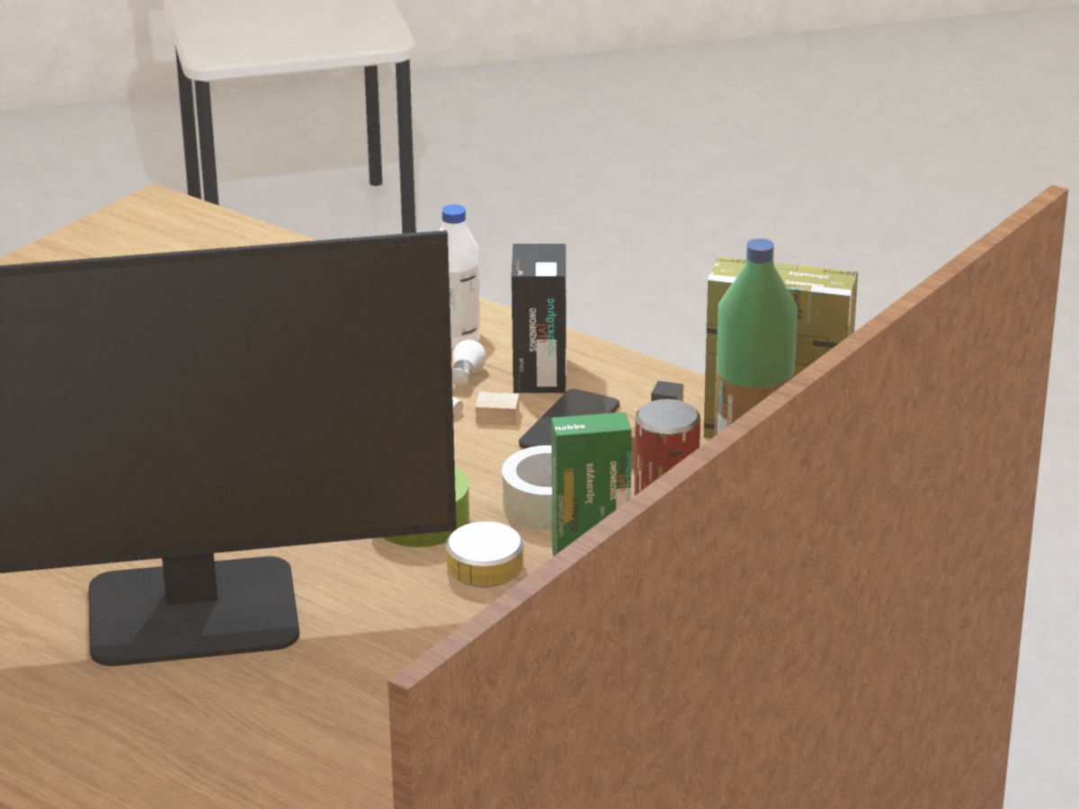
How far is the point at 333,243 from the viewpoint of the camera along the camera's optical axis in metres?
2.535

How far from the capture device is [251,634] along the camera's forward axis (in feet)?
8.792

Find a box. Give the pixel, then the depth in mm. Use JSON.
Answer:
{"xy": [587, 473], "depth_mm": 2738}

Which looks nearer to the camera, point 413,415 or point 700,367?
point 413,415

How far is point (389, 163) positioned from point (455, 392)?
2.351m

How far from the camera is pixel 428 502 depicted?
270.3cm

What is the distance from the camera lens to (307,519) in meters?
2.690

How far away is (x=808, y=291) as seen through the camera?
290.7 cm

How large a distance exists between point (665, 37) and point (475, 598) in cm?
341.8

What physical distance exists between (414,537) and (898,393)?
0.595m

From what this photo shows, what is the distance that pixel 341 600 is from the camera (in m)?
2.749

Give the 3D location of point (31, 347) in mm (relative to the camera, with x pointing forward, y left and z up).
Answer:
(2538, 508, 57)

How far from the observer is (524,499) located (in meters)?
2.855

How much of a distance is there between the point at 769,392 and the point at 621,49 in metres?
3.234

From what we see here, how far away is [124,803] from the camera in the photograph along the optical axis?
8.054ft

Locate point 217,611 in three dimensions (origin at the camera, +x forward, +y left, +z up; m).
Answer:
(2.716, 0.344, -0.221)

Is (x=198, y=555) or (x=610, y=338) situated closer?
(x=198, y=555)

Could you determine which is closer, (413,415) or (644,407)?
(413,415)
